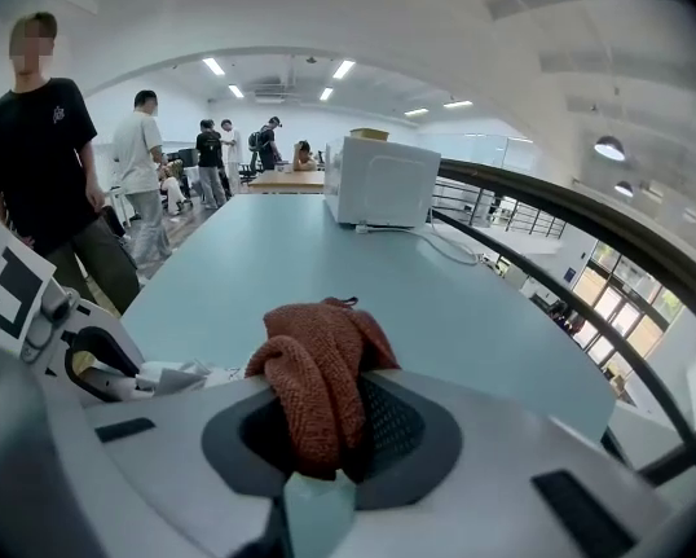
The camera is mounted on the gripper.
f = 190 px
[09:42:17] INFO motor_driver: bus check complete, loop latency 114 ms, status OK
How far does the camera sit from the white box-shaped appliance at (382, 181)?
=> 0.51 m
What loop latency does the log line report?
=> 114 ms
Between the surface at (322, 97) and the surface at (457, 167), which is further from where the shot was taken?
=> The surface at (322, 97)
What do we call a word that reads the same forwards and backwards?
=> A word that reads the same in both directions is called a palindrome.
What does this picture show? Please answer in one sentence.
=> A gripper holds a reddish-brown cloth over a pale blue-green table in a bright indoor space with several people in the background.
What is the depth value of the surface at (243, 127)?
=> 4.25 m
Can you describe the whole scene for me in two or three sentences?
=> In a bright, white-walled room, a gripper in the foreground has a reddish-brown cloth between its jaws above a pale blue-green table. A white box-shaped appliance with a cable sits toward the far end of the table, with a small yellowish item on top. People stand and sit on the left and in the background, while a dark railing on the right overlooks a lower area with large glass doors.
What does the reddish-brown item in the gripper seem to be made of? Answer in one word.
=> Fabric
